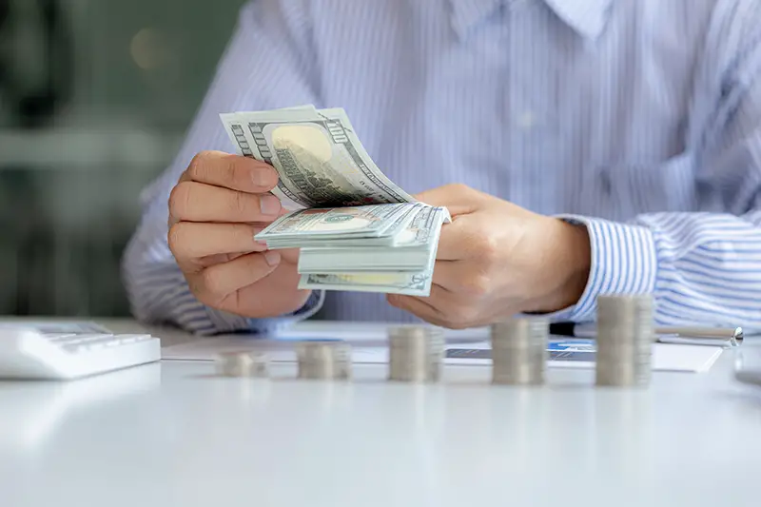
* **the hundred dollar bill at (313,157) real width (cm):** 6
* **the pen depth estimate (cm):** 83
